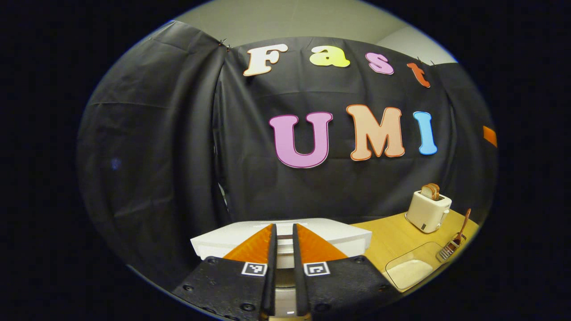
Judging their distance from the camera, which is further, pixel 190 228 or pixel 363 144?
pixel 363 144

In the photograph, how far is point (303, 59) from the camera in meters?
0.62

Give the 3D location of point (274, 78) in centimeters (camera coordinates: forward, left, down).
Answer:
(65.0, 6.1, -52.4)

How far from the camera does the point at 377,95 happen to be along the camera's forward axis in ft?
1.80

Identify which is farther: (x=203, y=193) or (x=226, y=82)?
(x=226, y=82)

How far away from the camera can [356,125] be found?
559 mm

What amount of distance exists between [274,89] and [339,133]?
1.358 ft

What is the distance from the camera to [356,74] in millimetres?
568

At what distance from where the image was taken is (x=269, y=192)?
2.057 ft

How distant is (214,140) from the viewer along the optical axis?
634 mm

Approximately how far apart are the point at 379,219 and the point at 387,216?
88mm

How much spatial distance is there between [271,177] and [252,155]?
0.14 m

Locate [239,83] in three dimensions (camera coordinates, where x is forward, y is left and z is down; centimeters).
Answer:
(67.6, 26.6, -52.0)

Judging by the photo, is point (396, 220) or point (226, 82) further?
point (226, 82)

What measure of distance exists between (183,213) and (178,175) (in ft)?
0.56

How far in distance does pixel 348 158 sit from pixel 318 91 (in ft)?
1.28

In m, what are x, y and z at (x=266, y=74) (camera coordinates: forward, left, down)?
(0.661, 0.112, -0.568)

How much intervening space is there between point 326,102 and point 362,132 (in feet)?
0.75

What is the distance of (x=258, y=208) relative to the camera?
2.079ft

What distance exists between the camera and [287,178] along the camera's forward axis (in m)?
0.61

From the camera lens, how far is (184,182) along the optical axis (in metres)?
0.45
